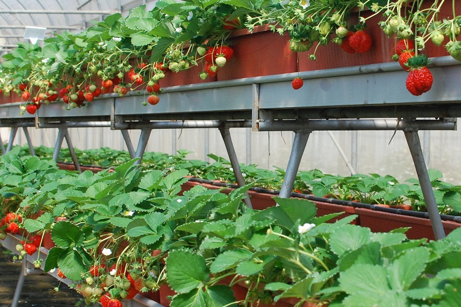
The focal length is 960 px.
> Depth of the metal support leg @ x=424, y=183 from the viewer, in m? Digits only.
2.88
